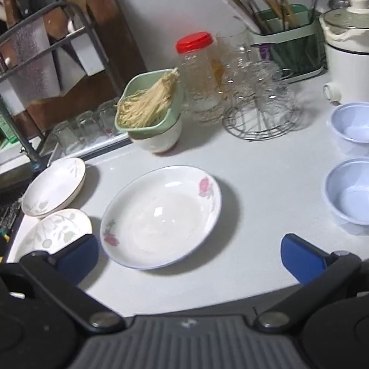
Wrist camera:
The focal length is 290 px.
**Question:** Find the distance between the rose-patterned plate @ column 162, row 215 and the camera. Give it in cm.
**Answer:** 47.2

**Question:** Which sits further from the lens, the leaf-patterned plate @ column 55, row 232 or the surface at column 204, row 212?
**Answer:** leaf-patterned plate @ column 55, row 232

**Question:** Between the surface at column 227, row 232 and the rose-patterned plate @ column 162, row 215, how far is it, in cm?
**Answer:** 11.5

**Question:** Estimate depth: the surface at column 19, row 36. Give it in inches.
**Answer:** 19.1

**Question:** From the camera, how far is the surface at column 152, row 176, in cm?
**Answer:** 51.0

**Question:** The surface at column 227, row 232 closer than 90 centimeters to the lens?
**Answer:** Yes.

